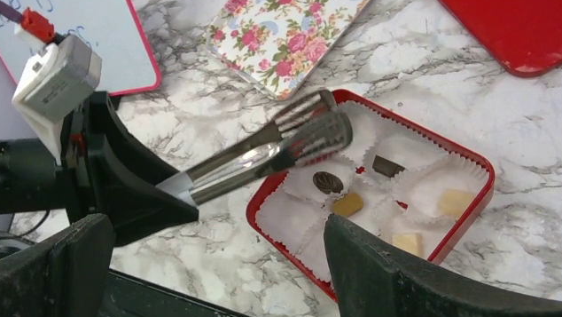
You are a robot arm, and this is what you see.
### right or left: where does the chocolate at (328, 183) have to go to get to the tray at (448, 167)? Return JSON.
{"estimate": "right"}

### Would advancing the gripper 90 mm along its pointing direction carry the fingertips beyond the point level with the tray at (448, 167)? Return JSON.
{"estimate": false}

